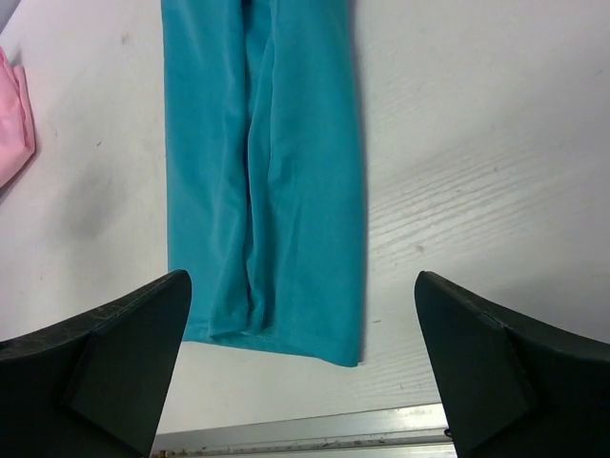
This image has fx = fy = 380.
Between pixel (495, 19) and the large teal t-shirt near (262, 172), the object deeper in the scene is the large teal t-shirt near (262, 172).
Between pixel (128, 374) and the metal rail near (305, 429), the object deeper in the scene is the metal rail near (305, 429).
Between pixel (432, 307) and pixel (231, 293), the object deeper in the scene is pixel (231, 293).
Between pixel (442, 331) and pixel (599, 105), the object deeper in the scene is pixel (599, 105).
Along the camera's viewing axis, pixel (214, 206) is 31.9 cm out.
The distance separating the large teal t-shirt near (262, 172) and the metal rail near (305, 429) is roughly 19.8 cm.
